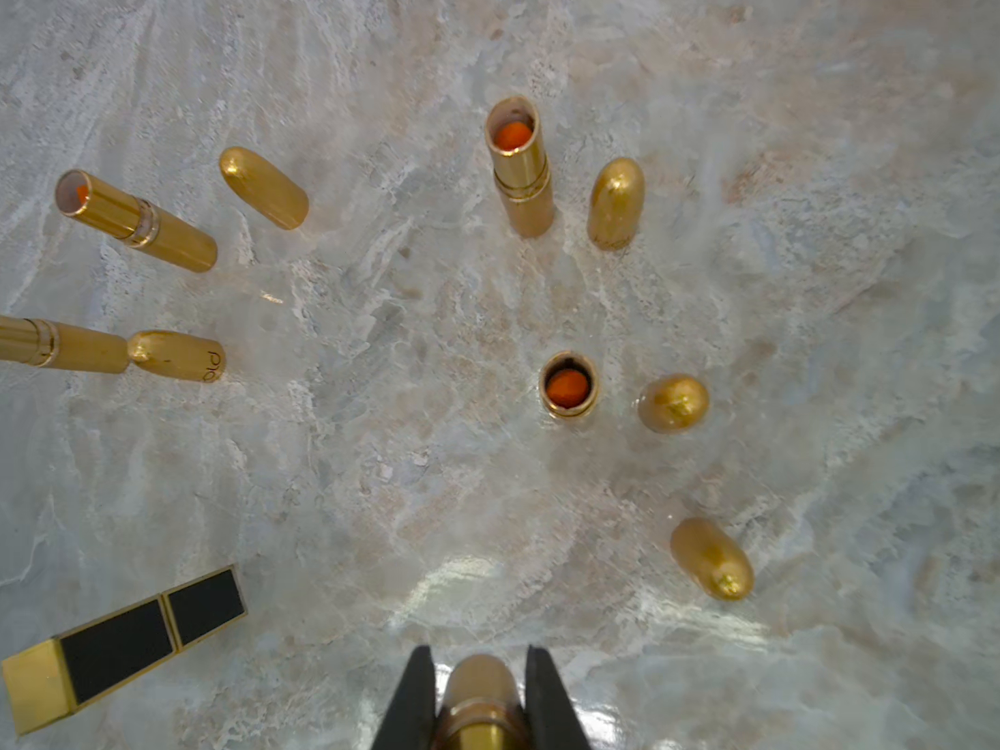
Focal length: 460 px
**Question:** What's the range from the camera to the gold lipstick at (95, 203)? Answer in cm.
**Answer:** Close to 16.7 cm.

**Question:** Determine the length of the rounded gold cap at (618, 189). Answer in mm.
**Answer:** It measures roughly 35 mm.

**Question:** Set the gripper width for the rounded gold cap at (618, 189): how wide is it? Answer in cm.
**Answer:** Something like 1.8 cm.

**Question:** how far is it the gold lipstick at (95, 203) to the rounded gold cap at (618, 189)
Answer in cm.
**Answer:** It comes to 18.6 cm.

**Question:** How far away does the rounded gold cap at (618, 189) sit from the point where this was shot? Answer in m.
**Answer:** It's roughly 0.150 m from the lens.

